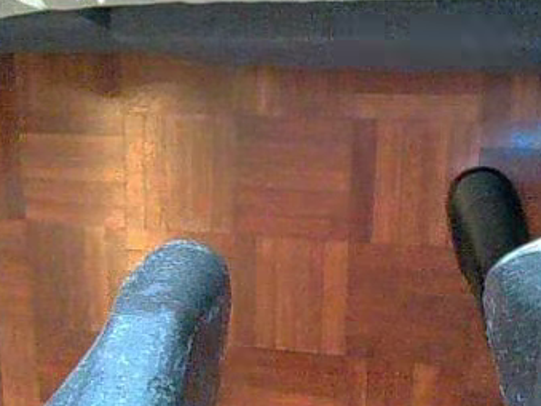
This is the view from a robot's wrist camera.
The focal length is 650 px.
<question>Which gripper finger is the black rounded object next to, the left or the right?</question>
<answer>The right finger</answer>
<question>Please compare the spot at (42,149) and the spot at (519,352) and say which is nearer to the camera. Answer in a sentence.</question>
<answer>The spot at (519,352) is the nearer one.</answer>
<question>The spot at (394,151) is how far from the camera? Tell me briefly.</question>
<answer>Roughly 66.2 centimetres from the viewpoint.</answer>
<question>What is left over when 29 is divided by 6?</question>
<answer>The remainder is 5.</answer>
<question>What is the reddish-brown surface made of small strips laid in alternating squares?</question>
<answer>It is a wooden parquet floor.</answer>
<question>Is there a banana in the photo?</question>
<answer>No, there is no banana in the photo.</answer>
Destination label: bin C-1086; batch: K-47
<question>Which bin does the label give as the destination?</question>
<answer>The label gives bin C-1086 as the destination.</answer>
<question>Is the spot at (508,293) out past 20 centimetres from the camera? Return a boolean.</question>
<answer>false</answer>
